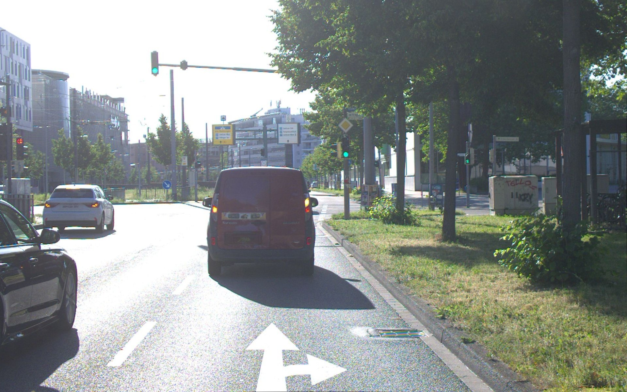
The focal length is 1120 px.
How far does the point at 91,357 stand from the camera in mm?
10270

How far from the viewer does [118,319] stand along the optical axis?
13.2 metres

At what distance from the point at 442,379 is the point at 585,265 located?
5.09 metres

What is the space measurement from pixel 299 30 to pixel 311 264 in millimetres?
15787

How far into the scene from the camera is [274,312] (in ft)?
45.5

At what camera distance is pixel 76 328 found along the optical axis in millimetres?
12264

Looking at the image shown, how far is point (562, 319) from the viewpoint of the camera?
1130 centimetres

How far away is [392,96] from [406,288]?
17123 millimetres

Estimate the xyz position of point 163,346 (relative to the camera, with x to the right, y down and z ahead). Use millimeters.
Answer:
(-1463, 1516, 11094)

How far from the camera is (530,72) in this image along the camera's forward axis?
2196 centimetres

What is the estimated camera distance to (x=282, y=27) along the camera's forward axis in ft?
105

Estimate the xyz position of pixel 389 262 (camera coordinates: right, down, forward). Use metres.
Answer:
(1.38, 1.24, 19.89)

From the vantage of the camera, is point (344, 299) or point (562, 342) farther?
point (344, 299)

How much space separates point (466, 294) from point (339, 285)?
153 inches

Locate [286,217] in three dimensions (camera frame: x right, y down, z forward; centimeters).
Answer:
(-39, 39, 1738)

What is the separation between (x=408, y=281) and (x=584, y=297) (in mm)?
3780

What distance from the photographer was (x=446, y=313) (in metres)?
12.6

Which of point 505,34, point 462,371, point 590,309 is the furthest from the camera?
point 505,34

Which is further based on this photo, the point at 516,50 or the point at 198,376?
the point at 516,50

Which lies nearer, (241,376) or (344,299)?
(241,376)

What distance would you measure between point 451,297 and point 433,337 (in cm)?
194

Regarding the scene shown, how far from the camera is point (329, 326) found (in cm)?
1257

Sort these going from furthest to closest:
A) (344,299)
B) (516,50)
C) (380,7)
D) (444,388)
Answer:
(380,7) > (516,50) > (344,299) > (444,388)
